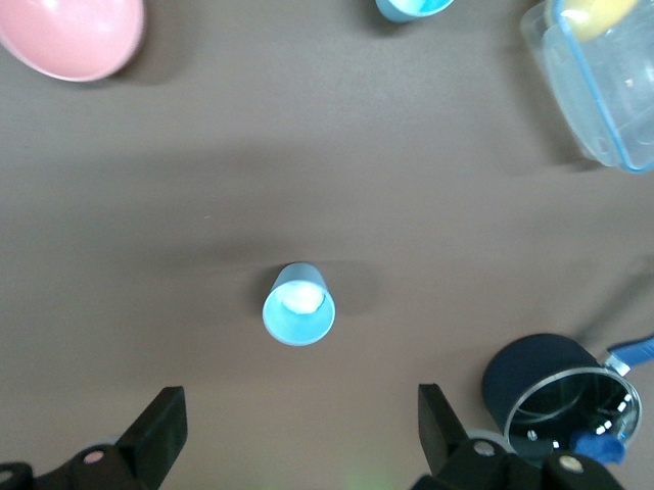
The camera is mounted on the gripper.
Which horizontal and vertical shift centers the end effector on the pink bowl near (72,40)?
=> left: 0.243 m, up: 0.237 m
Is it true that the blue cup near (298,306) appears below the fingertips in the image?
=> no
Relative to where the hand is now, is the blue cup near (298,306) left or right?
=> left
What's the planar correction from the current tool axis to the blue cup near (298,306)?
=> left: 0.024 m, down: 0.051 m
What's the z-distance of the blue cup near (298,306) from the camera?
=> around 0.483 m
